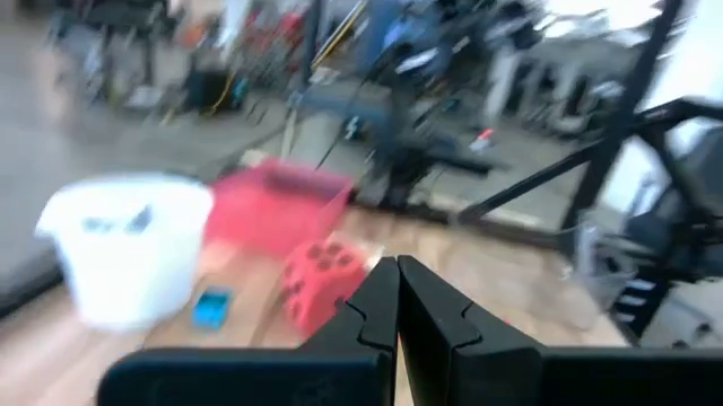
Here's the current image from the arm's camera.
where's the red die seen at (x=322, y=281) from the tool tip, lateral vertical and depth Left: 56mm, down: 154mm and forward: 245mm
